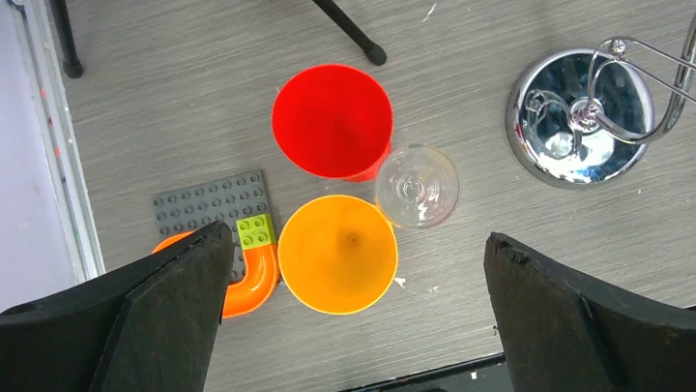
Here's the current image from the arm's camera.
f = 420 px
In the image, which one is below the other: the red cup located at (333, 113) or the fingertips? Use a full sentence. The fingertips appear below the red cup located at (333, 113) in the image.
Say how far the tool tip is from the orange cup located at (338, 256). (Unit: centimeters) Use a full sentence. The distance from the fingertips to the orange cup located at (338, 256) is 19.3 cm.
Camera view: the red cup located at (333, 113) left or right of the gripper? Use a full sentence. With the gripper as reference, the red cup located at (333, 113) sits to the left.
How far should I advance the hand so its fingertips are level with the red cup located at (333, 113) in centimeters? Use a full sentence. For the fingertips to be even with the red cup located at (333, 113), the arm must advance 20.4 cm.
